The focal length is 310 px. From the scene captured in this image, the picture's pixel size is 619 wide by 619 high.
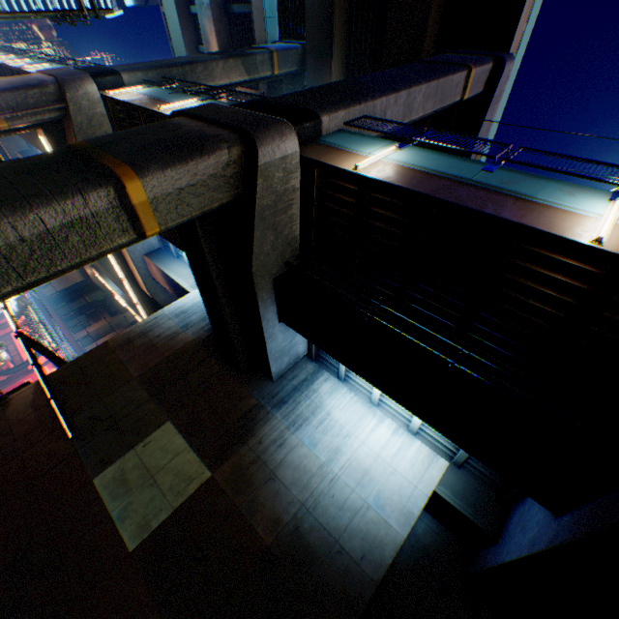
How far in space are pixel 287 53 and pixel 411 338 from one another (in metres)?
24.4

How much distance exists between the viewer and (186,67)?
18312 millimetres

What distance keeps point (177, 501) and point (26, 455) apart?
6.42 metres

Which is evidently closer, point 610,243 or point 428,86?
point 610,243

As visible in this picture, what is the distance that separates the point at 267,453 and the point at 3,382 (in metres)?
31.1

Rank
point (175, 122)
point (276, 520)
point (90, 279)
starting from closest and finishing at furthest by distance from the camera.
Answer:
point (175, 122)
point (276, 520)
point (90, 279)

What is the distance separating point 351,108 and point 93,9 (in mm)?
10914

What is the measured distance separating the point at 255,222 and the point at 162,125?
3.68 metres

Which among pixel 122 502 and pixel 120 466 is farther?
pixel 120 466

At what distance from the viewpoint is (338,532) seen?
32.0 feet

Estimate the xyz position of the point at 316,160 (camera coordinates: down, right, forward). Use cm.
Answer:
(-406, 20, 841)

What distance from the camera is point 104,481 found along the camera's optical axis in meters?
11.0

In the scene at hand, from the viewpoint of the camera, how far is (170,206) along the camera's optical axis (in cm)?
712

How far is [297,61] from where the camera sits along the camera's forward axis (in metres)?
23.4

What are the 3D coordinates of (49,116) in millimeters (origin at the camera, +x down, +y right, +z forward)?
(-9293, -12507, 14906)

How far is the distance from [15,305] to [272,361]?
3908cm

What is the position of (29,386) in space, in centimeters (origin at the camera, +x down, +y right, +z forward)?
(344, -1251, 1383)

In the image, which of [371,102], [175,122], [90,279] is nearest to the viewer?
[175,122]

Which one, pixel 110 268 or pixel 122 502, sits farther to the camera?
pixel 110 268

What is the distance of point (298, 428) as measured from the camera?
12164mm

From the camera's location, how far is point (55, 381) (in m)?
14.0

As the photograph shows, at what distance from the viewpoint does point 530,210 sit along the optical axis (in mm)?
6184

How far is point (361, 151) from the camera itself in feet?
28.7
